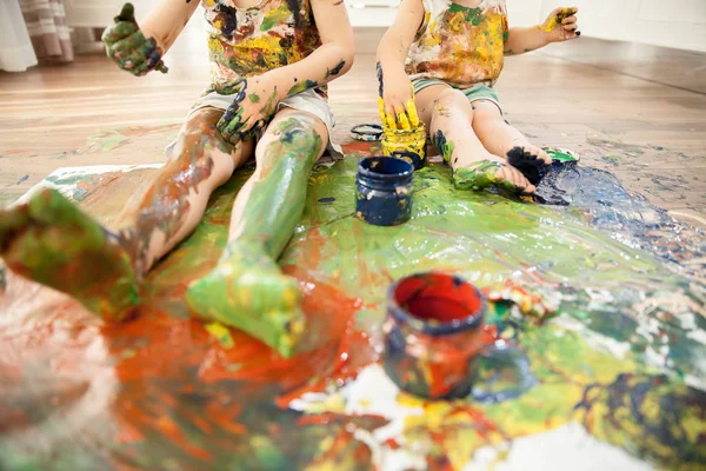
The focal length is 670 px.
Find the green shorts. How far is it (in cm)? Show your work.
Position in the image: (467, 92)
Opposite edges: (413, 81), (499, 98)
Size in the image = sqrt((499 - 413)**2 + (98 - 81)**2) = 88 px
Real size ~ 13.3 cm
Depth = focal length * real size / size in the image = 670 * 13.3 / 88 = 101.3 cm
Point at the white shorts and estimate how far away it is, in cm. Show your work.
Position in the image: (290, 101)
Opposite edges: (191, 108), (332, 113)
Size in the image = sqrt((332 - 191)**2 + (113 - 108)**2) = 141 px
Real size ~ 18.6 cm
Depth = focal length * real size / size in the image = 670 * 18.6 / 141 = 88.4 cm
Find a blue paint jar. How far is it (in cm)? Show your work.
Position in the image: (384, 191)
Opposite edges: (384, 225), (385, 157)
Size in the image = sqrt((385 - 384)**2 + (225 - 157)**2) = 68 px
Real size ~ 8.0 cm
Depth = focal length * real size / size in the image = 670 * 8.0 / 68 = 78.8 cm
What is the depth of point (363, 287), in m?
0.700
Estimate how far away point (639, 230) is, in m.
0.812
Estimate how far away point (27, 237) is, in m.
0.554
